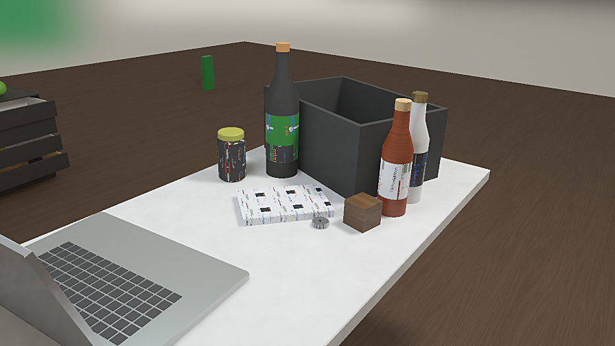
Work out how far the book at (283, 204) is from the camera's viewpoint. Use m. 0.915 m
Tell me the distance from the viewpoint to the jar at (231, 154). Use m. 1.006 m
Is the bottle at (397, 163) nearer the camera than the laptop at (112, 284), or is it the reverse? the laptop
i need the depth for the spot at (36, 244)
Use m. 0.771 m
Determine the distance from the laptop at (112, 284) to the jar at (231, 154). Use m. 0.403 m
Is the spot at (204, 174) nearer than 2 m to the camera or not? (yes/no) yes
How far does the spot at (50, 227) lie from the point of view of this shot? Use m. 1.990 m
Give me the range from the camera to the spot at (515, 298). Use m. 1.647 m
